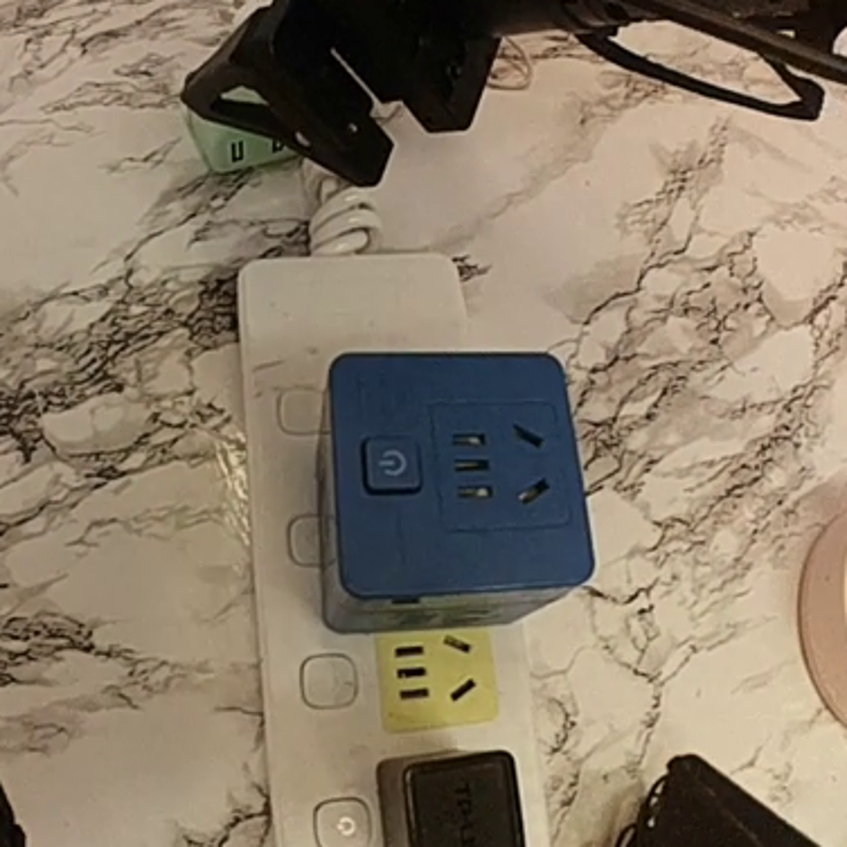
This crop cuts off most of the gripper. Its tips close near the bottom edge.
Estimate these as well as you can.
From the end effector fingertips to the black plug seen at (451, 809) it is 7.2 cm.
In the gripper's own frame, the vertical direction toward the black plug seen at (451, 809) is down.
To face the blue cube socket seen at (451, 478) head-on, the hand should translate 2.7 cm to the right and 0.4 cm up.
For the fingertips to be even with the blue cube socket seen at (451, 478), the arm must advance 8.7 cm.
